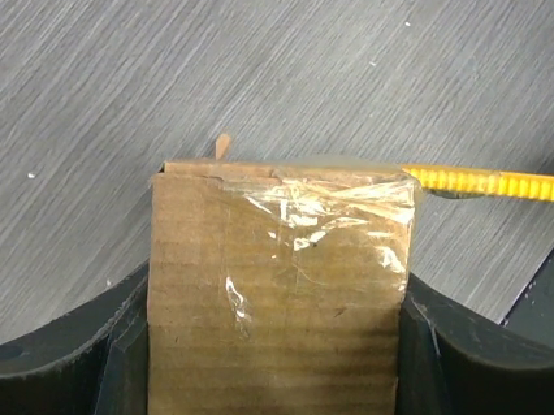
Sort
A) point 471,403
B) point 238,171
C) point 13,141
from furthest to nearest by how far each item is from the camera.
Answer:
point 13,141 > point 238,171 > point 471,403

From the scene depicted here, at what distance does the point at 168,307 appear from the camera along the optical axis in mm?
96

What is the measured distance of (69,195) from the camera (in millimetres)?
287

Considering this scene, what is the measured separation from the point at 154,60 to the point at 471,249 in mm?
229

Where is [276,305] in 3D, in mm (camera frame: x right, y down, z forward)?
(0, 18, 97)

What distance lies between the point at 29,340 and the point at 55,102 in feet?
0.76

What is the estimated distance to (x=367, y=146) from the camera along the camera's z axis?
0.32 metres

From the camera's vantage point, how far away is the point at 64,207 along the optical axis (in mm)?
287

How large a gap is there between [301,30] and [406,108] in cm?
8.1

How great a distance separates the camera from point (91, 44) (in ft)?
0.94

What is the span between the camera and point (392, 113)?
0.32m

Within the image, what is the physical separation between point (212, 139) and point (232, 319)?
21.3 centimetres

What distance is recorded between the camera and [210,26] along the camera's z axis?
0.30m

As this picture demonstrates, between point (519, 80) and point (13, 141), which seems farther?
point (519, 80)

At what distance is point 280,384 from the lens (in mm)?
98

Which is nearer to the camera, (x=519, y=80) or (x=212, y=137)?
(x=212, y=137)

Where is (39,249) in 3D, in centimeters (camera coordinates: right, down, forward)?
(-13.2, 2.3, 28.5)

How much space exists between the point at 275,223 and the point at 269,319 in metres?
0.02

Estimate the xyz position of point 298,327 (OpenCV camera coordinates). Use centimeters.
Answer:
(0.4, 2.3, 9.7)

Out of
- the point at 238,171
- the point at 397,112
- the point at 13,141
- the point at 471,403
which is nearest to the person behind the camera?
the point at 471,403

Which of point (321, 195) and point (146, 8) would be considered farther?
point (146, 8)

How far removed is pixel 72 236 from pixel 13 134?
64 mm

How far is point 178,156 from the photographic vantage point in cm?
29.6
